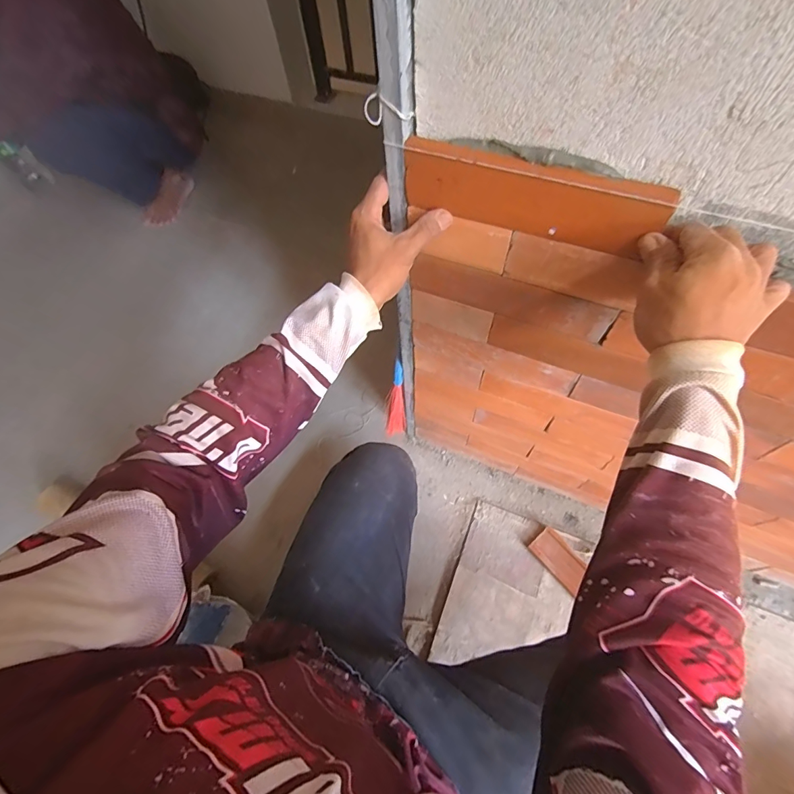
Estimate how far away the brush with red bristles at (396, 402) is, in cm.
76.7
